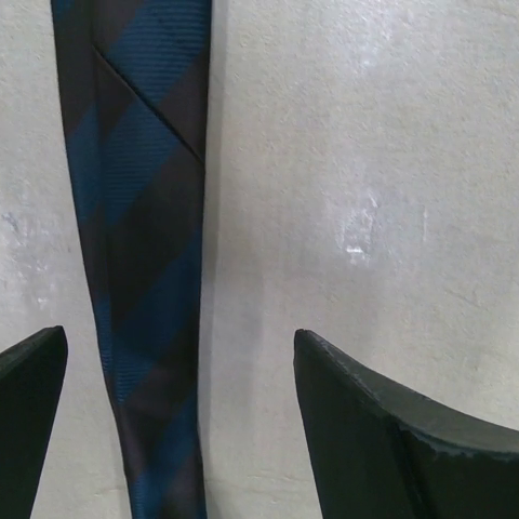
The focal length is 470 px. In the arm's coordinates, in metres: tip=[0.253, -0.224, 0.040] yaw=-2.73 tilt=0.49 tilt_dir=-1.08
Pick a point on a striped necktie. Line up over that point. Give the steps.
Striped necktie: at (130, 42)
Where the gripper would land: (184, 303)
Offset right in the image ≈ -0.015 m
Offset up in the image ≈ 0.087 m
Image right, in the arm's axes = (cos(yaw), sin(yaw)) = (cos(-2.73), sin(-2.73)) = (-0.916, -0.400)
Image up, in the arm's axes = (-sin(yaw), cos(yaw)) = (0.400, -0.916)
Move = offset right · image right + offset up · image up = -0.015 · (-0.916, -0.400) + 0.087 · (0.400, -0.916) = (0.049, -0.074) m
New position = tip + move = (0.253, -0.224) + (0.049, -0.074) = (0.302, -0.298) m
Distance to move = √(0.049² + (-0.074)²) = 0.089 m
Lined up already (within 0.02 m)? 0.089 ≥ 0.02, so no
